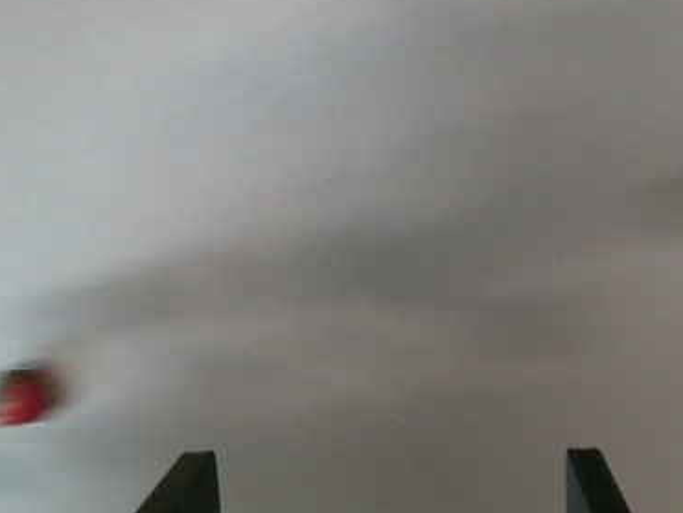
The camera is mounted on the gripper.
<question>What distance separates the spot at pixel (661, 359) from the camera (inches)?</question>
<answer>10.1 inches.</answer>
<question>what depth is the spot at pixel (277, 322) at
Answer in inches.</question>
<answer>The camera is 12.9 inches from the spot at pixel (277, 322).</answer>
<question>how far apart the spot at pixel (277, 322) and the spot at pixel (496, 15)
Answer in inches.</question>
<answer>Around 6.6 inches.</answer>
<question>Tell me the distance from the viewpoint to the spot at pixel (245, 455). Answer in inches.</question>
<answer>Approximately 14.8 inches.</answer>
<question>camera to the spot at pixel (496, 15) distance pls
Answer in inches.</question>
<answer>Close to 9.0 inches.</answer>
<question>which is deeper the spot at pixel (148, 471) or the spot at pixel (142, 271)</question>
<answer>the spot at pixel (148, 471)</answer>
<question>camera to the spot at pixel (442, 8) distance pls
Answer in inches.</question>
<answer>Depth: 9.3 inches.</answer>
